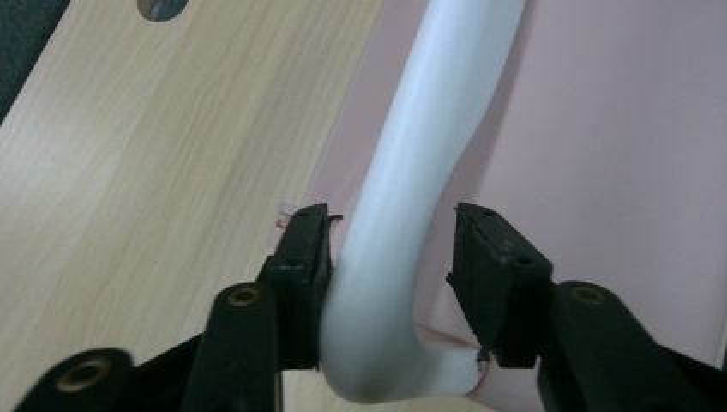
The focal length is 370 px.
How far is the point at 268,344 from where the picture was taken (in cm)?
5.8

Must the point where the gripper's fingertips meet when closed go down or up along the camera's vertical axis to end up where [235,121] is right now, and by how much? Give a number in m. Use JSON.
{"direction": "up", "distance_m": 0.079}

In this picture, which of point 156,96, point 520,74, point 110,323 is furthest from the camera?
point 156,96

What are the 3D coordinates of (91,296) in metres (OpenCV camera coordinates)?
(-0.215, 0.071, 0.292)

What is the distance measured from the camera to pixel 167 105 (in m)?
0.318

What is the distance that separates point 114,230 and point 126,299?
0.057 m

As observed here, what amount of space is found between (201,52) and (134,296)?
8.35 inches

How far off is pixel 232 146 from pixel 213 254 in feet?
0.293

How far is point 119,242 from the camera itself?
11.74 inches

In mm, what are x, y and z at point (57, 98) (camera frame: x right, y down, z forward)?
(-270, -95, 326)

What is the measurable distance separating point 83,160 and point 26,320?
0.438ft

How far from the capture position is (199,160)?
307 mm

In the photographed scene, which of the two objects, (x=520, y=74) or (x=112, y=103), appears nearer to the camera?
(x=520, y=74)

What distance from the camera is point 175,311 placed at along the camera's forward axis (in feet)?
0.937

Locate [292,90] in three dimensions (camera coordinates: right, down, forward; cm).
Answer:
(-6.0, -9.8, 31.4)

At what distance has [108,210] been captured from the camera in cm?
30.4

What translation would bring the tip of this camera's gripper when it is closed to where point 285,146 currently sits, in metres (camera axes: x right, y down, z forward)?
(-0.073, -0.056, 0.191)

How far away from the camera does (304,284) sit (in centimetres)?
7.4

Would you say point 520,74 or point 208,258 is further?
point 208,258

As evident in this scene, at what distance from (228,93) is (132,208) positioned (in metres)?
0.123

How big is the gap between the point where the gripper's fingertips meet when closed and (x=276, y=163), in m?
0.209

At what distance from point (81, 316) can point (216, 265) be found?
114 millimetres

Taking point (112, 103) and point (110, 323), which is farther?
point (112, 103)

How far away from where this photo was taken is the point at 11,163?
0.317m

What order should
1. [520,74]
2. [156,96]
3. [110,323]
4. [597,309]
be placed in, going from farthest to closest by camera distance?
[156,96] → [110,323] → [520,74] → [597,309]

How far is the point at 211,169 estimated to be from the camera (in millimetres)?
305

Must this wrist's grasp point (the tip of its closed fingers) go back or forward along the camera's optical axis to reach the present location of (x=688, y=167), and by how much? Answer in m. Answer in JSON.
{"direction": "forward", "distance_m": 0.066}
